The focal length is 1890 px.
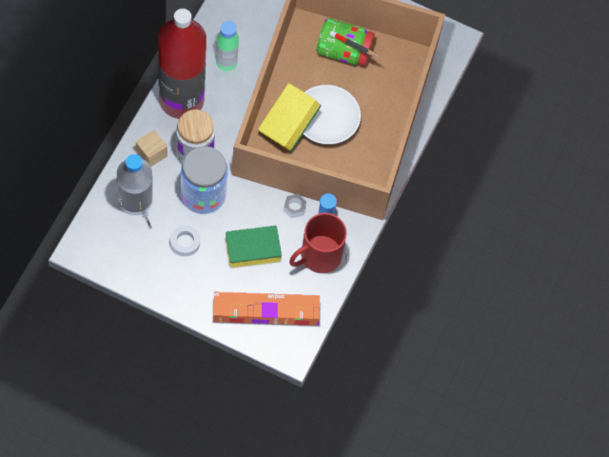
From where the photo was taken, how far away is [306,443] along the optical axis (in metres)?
4.031

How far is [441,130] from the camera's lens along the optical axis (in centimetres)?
436.1

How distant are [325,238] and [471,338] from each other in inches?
28.39

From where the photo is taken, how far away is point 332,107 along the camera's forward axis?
3.663 meters

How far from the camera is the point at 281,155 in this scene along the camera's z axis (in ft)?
11.867

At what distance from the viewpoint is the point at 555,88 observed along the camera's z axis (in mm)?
4428

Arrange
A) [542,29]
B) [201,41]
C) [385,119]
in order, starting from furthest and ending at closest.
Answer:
[542,29] > [385,119] > [201,41]

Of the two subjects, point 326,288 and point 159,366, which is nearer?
point 326,288

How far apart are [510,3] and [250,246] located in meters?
1.302

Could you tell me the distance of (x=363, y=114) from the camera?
3.665 meters

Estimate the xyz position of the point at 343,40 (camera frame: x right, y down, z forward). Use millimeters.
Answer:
(74, -360, 3627)

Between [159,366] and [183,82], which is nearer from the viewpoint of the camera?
[183,82]

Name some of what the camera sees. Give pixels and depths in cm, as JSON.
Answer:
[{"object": "sponge", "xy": [253, 247], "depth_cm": 350.4}]

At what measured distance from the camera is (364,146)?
3.637 m

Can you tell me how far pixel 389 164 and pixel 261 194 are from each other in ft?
0.837

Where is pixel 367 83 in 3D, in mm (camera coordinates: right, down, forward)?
(123, -283, 3694)

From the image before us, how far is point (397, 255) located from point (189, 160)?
0.883m

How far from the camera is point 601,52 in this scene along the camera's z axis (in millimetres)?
4475
